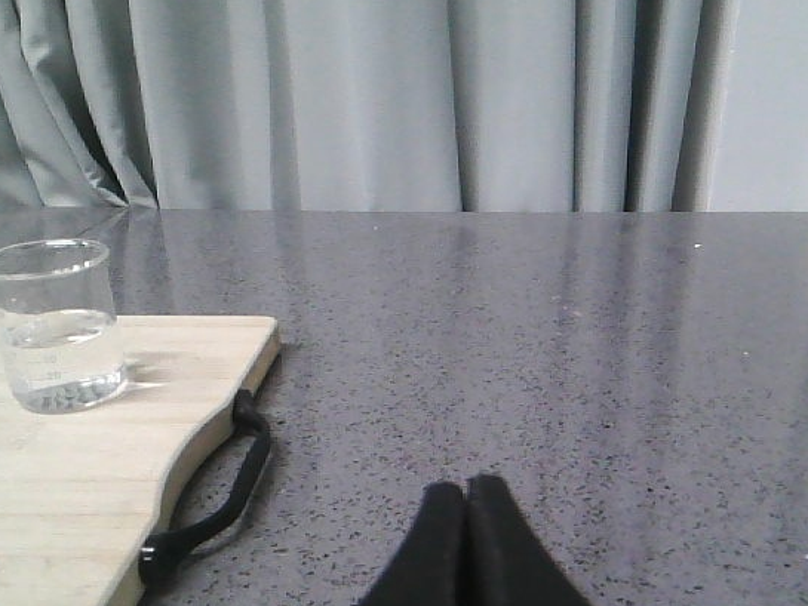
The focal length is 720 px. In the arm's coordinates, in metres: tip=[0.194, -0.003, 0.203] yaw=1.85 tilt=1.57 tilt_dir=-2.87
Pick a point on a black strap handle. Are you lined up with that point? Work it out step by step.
Black strap handle: pixel (240, 498)
Where the gripper would land, going straight down: below the picture
Error right in the picture: about -0.084 m
Error up in the picture: about 0.127 m
Picture right, in the arm's axes = (cos(yaw), sin(yaw)) = (cos(1.85), sin(1.85)) = (-0.276, 0.961)
Picture up, in the arm's axes = (-sin(yaw), cos(yaw)) = (-0.961, -0.276)
Move = error right * picture right + error up * picture up = -0.084 * (-0.276, 0.961) + 0.127 * (-0.961, -0.276) = (-0.099, -0.116) m
New position = tip + move = (0.194, -0.003) + (-0.099, -0.116) = (0.095, -0.119) m
Length of the move = sqrt((-0.099)^2 + (-0.116)^2) = 0.153 m
Lined up (within 0.02 m)? 0.153 >= 0.02, so no
